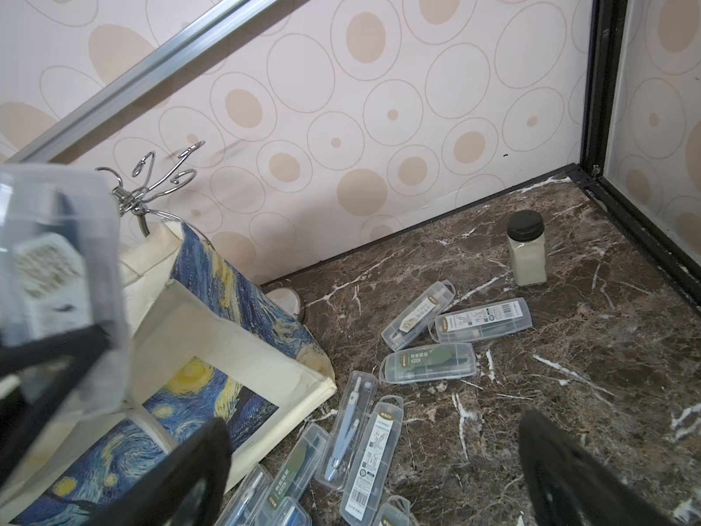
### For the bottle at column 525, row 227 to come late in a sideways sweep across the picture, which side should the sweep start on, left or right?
left

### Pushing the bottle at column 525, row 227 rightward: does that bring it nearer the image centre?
no

